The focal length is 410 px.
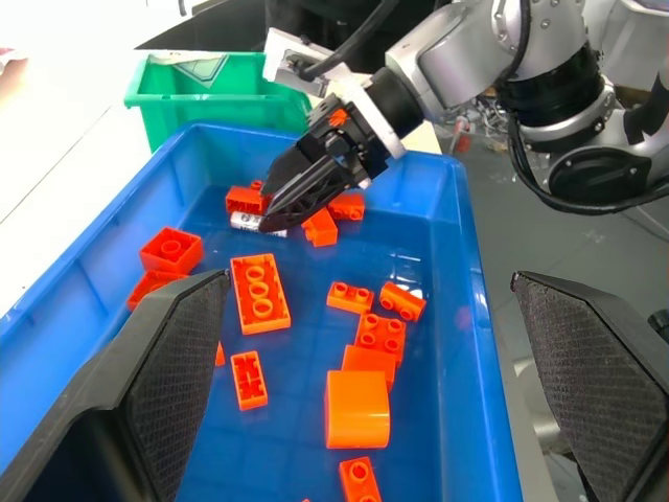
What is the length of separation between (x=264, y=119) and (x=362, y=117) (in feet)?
0.457

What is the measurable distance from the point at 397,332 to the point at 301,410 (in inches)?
3.11

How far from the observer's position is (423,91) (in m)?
0.256

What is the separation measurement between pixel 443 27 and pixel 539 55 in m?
0.062

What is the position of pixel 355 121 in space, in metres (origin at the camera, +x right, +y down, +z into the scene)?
(0.015, -0.082, 0.261)

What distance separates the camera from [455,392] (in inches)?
8.77

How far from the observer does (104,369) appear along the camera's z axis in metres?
0.061

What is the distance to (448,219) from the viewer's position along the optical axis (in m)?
0.314

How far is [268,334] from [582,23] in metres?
0.270

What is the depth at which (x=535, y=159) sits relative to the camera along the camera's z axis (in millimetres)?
324

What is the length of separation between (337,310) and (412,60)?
0.167 metres

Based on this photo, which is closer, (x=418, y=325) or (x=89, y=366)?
(x=89, y=366)

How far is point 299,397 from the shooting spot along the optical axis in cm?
23.5

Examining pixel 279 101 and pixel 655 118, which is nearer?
pixel 655 118

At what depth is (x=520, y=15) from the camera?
8.99 inches

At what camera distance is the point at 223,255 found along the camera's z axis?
0.314m

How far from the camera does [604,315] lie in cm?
7.2

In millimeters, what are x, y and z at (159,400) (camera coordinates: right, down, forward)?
(-27, 23, 65)

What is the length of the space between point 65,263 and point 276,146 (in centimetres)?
18.9

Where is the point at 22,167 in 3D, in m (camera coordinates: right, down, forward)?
(-0.296, -0.080, 0.395)

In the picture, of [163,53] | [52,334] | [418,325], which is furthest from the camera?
[163,53]

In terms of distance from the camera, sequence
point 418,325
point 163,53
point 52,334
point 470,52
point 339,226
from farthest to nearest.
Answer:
point 163,53 → point 339,226 → point 418,325 → point 470,52 → point 52,334

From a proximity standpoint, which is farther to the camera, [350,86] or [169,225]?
[169,225]
